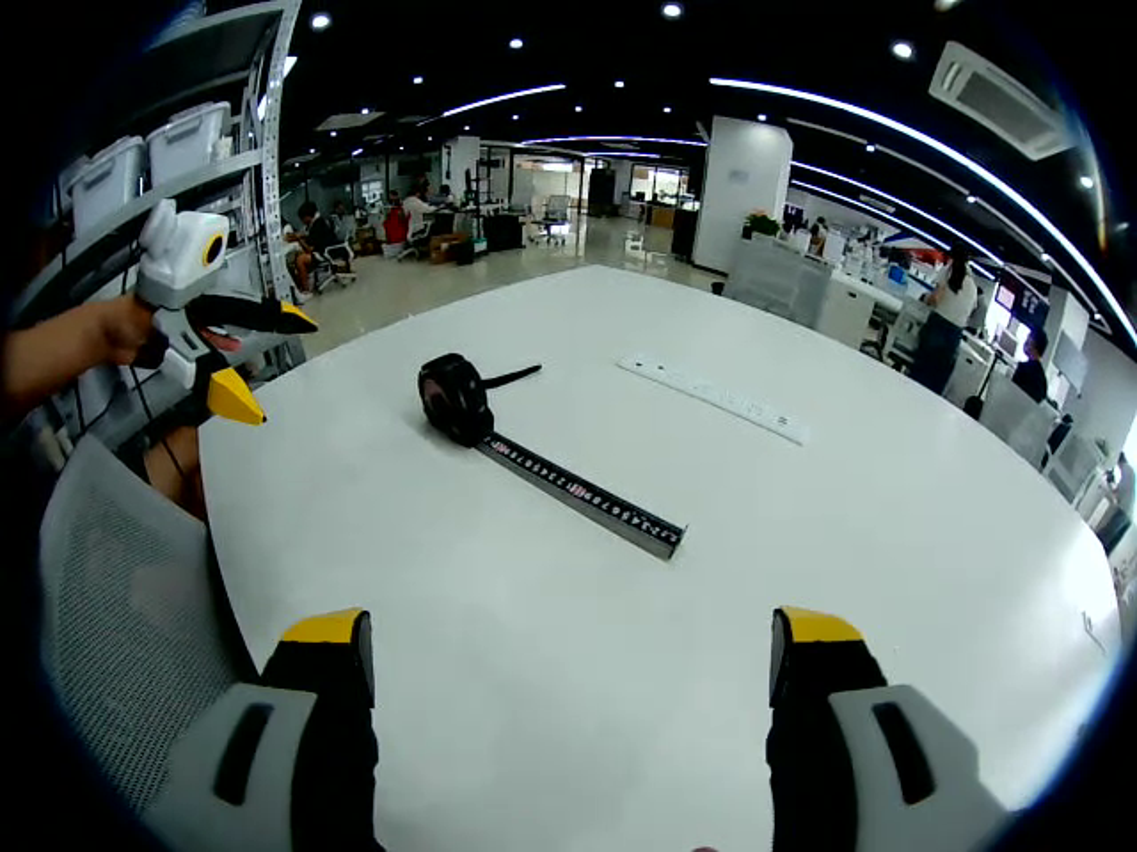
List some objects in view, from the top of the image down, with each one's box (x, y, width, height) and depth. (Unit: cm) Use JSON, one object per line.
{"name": "gray mesh chair", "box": [537, 195, 35, 50], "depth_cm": 494.9}
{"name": "green potted plant", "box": [743, 211, 37, 29], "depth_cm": 282.1}
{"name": "gray mesh chair", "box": [313, 217, 44, 76], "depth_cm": 329.4}
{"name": "cardboard box", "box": [352, 225, 28, 31], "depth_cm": 439.6}
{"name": "cardboard box", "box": [428, 233, 39, 31], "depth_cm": 403.4}
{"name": "black tape measure", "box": [417, 353, 267, 206], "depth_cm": 36.1}
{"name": "white ruler", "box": [618, 355, 190, 91], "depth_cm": 48.1}

